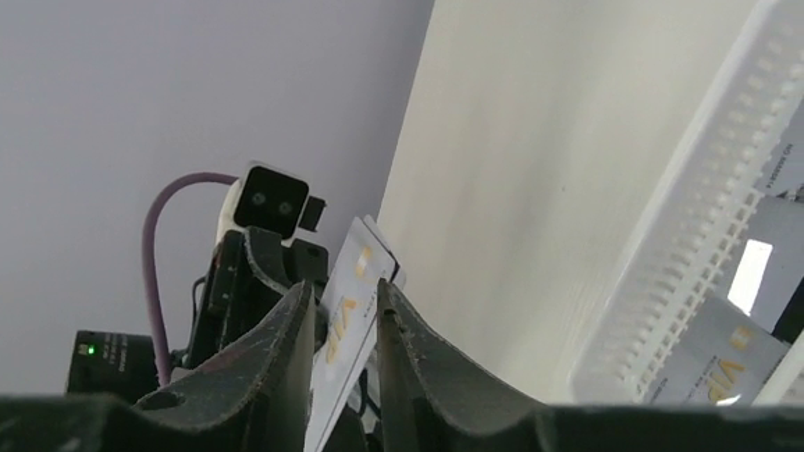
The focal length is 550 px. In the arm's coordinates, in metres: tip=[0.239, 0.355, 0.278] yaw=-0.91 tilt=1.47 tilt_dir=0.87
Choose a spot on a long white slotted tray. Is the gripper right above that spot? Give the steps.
Long white slotted tray: at (694, 220)
Going straight down, the gripper lands: right of the picture
Offset right in the picture ≈ -0.036 m
Offset up in the picture ≈ 0.095 m
Picture right, in the arm's axes = (cos(yaw), sin(yaw)) = (cos(-0.91), sin(-0.91)) = (0.614, -0.790)
Picture up, in the arm's axes = (-sin(yaw), cos(yaw)) = (0.790, 0.614)
Move = offset right × picture right + offset up × picture up = -0.036 × (0.614, -0.790) + 0.095 × (0.790, 0.614) = (0.053, 0.087) m
Goal = tip + move = (0.239, 0.355) + (0.053, 0.087) = (0.292, 0.442) m
Length of the move = √(0.053² + 0.087²) = 0.102 m
Lined up (within 0.02 m)? 0.102 ≥ 0.02, so no
